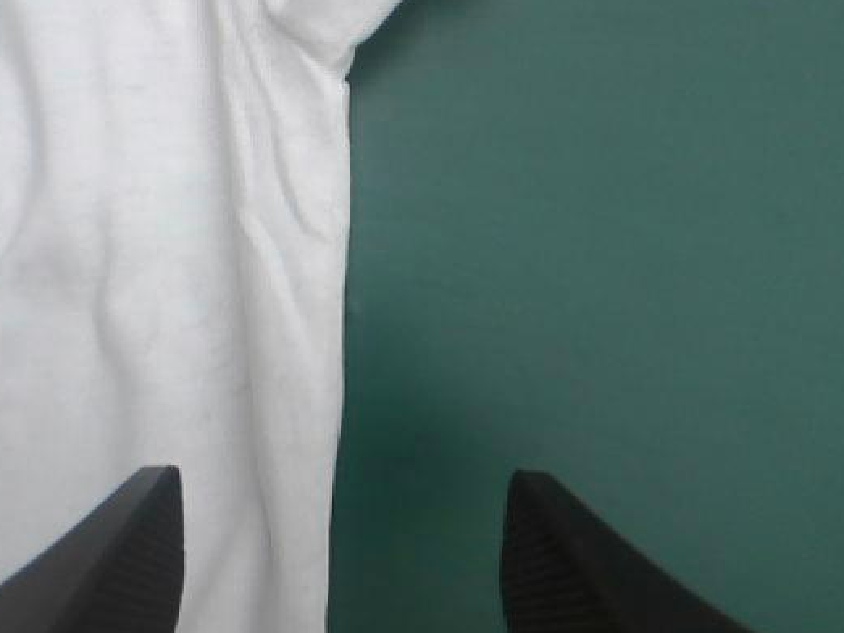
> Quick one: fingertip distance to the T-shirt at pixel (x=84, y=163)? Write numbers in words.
Five inches
